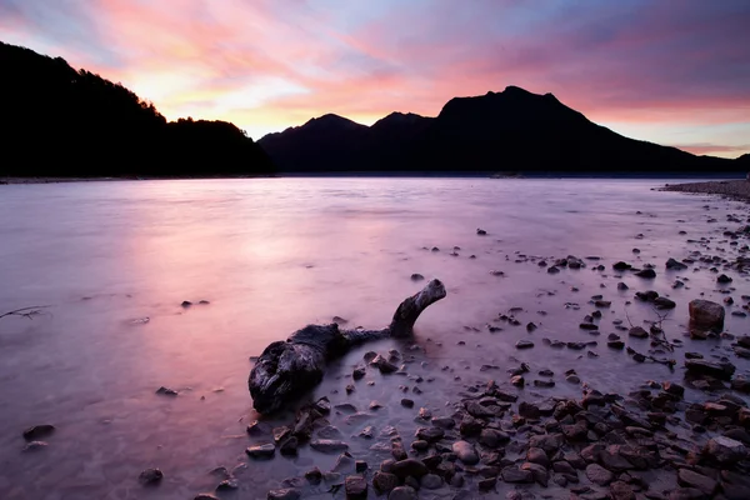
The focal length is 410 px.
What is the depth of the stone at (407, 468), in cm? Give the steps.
Endpoints: (391, 469), (428, 469)
Physical span: about 27.5 cm
Span in the image = 428 - 391 = 37 px
Depth = focal length * physical span / span in the image = 410 * 27.5 / 37 = 304.7 cm
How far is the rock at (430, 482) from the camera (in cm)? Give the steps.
Endpoints: (420, 481), (443, 481)
Physical span: about 17.5 cm
Span in the image = 443 - 420 = 23 px
Depth = focal length * physical span / span in the image = 410 * 17.5 / 23 = 312.0 cm
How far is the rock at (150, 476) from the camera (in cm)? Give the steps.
Endpoints: (138, 476), (163, 476)
Physical span: about 18.9 cm
Span in the image = 163 - 138 = 25 px
Depth = focal length * physical span / span in the image = 410 * 18.9 / 25 = 310.0 cm
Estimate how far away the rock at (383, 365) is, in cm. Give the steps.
Endpoints: (373, 358), (394, 372)
Physical span: about 30.2 cm
Span in the image = sqrt((394 - 373)^2 + (372 - 358)^2) = 25 px
Depth = focal length * physical span / span in the image = 410 * 30.2 / 25 = 495.3 cm
